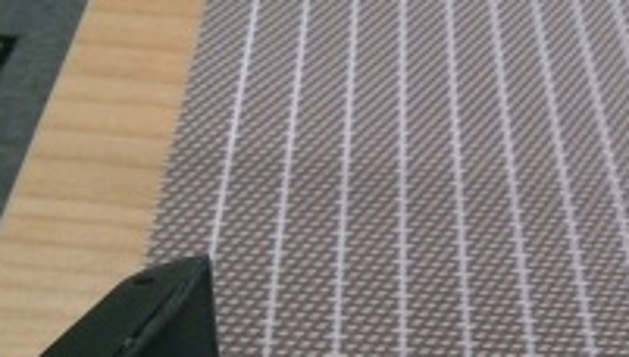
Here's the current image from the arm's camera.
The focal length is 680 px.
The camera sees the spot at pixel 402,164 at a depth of 15 cm.
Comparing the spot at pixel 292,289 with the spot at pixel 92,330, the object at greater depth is the spot at pixel 292,289.
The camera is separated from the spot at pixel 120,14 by 18 cm.
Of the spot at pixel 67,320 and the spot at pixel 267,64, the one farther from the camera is the spot at pixel 267,64.
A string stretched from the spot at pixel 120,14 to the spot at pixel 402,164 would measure 8 cm.
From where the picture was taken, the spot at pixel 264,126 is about 16 cm away.
